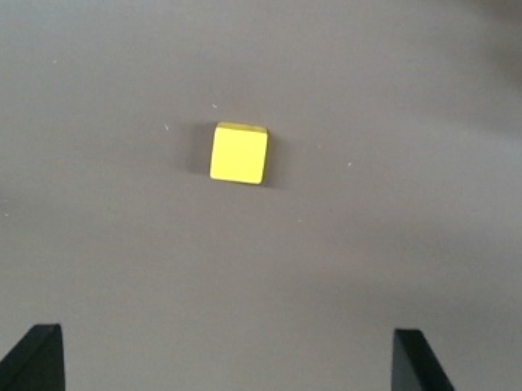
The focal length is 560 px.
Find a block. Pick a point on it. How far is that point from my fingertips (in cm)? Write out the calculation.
Where the fingertips would meet: at (233, 342), depth ≈ 16.4 cm
Block: at (239, 155), depth ≈ 52.9 cm
Forward = object depth - fingertip depth = 52.9 - 16.4 = 36.5 cm
Right of the fingertips ≈ -1.8 cm
Down from the fingertips ≈ -4.3 cm
Distance = sqrt(forward^2 + right^2 + down^2) = sqrt(36.5^2 + (-1.8)^2 + (-4.3)^2) = 36.8 cm
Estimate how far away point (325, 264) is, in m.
0.60
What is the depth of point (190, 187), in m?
0.59
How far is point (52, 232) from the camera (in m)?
0.59
